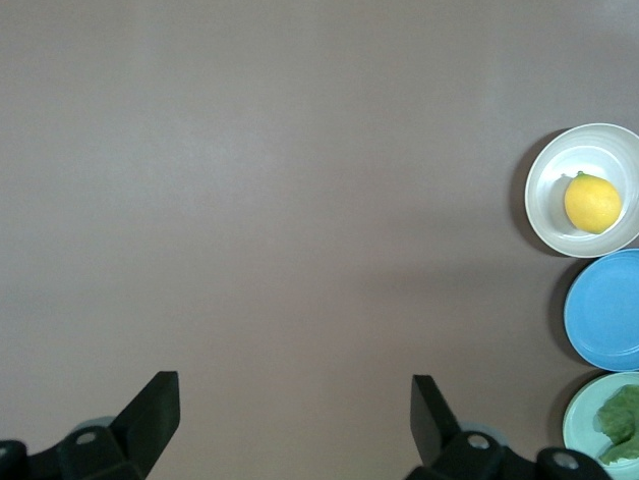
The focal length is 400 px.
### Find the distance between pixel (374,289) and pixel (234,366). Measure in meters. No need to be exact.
It's about 0.26 m.

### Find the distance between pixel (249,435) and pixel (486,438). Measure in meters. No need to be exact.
It's about 0.64 m.

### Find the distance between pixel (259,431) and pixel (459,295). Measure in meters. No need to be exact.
It's about 0.40 m.

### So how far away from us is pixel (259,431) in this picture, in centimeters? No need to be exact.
That's 66 cm.

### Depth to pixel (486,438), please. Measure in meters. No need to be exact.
Around 0.10 m.

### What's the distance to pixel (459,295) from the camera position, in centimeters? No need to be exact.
63 cm, roughly.

